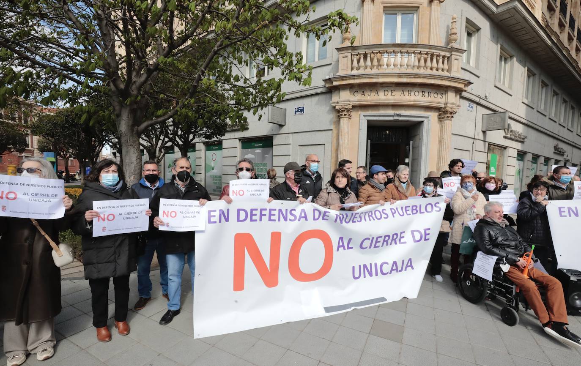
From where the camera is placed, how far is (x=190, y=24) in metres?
5.70

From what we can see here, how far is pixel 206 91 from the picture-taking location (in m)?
5.87

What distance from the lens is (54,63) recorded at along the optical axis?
4.80 m

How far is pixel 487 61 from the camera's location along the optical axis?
10.8 meters

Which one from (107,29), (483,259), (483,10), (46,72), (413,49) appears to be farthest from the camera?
(483,10)

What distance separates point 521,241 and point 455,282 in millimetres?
1299

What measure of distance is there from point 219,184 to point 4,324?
42.3 feet

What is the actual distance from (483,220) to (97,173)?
14.9 ft

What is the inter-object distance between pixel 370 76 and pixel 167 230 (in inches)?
328

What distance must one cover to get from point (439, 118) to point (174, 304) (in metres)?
9.59

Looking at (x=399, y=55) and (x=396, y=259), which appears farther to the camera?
(x=399, y=55)

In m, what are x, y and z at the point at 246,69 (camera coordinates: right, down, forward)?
(-2.28, -5.84, 14.02)

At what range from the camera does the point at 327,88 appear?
32.8ft

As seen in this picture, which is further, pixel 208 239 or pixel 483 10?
pixel 483 10

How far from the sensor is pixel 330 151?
10.2m

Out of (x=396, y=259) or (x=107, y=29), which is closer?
(x=396, y=259)

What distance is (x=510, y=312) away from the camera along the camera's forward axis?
3113 millimetres

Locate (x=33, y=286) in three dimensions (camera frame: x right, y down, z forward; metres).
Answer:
(-2.25, 0.91, 2.38)

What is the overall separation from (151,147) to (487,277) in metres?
15.1

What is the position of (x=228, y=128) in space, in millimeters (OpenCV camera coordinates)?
(-3187, -2836, 14070)

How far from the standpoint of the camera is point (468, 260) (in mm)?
4461

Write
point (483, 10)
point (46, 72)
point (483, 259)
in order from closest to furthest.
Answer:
point (483, 259), point (46, 72), point (483, 10)

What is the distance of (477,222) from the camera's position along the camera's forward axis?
12.1 ft
